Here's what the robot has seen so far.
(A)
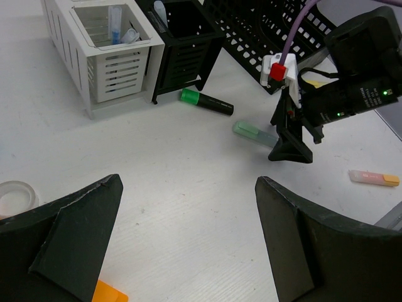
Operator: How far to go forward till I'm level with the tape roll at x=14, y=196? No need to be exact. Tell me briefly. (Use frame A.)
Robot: Something like 7 centimeters.
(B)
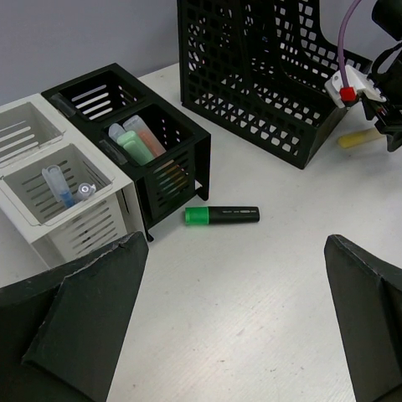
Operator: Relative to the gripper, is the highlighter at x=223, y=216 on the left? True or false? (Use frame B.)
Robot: true
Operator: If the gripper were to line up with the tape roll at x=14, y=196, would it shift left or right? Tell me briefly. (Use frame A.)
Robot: The answer is left.
